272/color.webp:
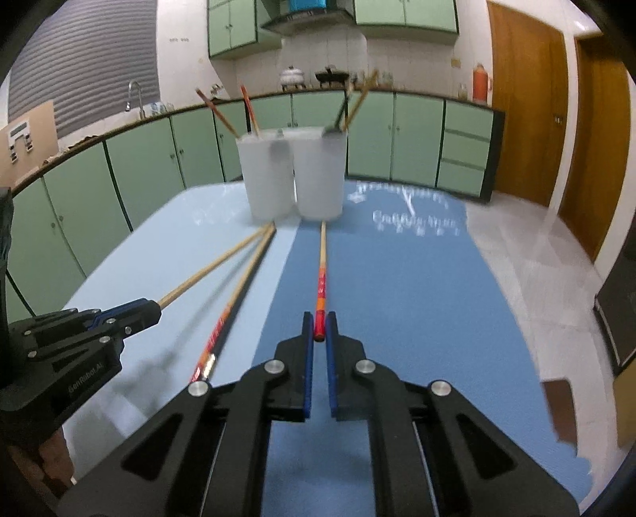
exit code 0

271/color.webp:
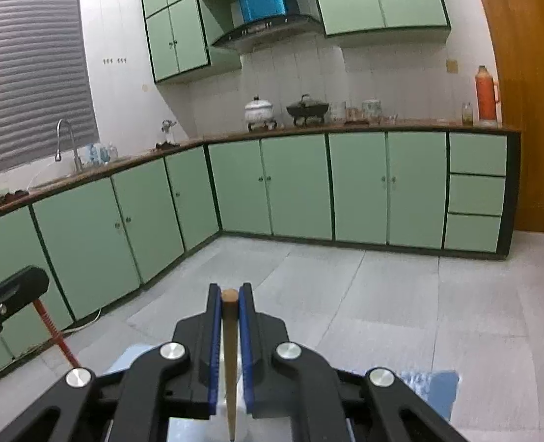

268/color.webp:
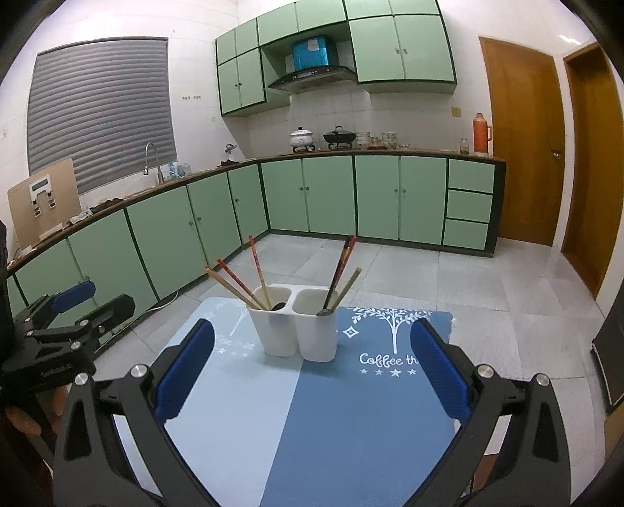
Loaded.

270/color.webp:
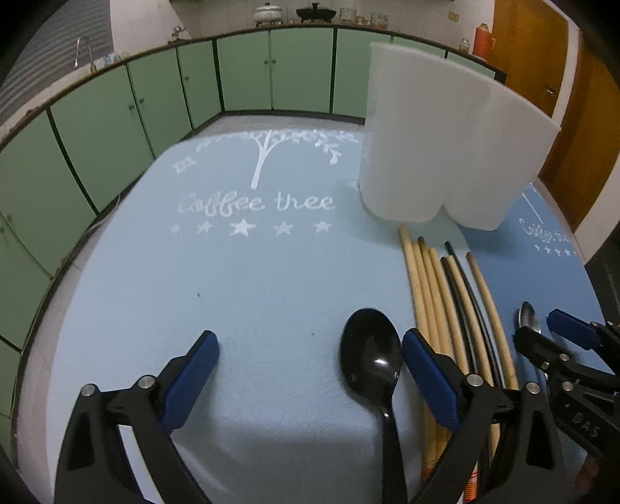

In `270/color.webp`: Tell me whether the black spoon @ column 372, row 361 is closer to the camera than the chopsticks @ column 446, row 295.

yes

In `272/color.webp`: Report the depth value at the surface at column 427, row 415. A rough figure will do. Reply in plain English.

The depth is 6 centimetres.

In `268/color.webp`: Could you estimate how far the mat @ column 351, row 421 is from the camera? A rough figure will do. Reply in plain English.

About 30 centimetres from the camera.

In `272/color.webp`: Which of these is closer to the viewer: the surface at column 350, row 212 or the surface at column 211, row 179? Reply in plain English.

The surface at column 350, row 212 is nearer the lens.

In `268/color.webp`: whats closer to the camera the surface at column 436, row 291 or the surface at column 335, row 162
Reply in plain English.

The surface at column 436, row 291 is nearer the lens.

